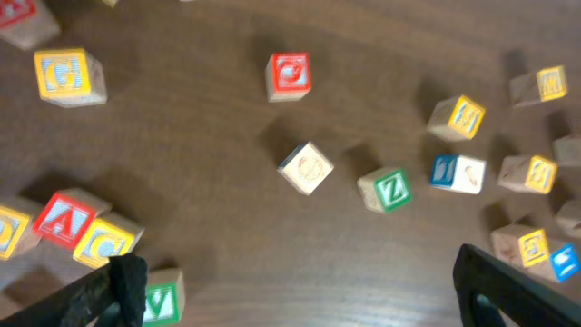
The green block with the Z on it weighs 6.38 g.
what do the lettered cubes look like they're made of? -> Painted wood
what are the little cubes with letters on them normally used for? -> Children's play and learning letters
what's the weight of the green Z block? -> The green Z block weighs 6.38 g.
Which way, and how far, should the hand shift sideways to be centered on the spot at column 305, row 168? In m, please. -> right by 0.012 m
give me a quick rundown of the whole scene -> Small letter blocks in yellow, red, green and blue are scattered across a dark brown surface. They sit mostly around the left and right sides, with a few in the middle. Two dark gripper fingers poke in at the bottom corners.
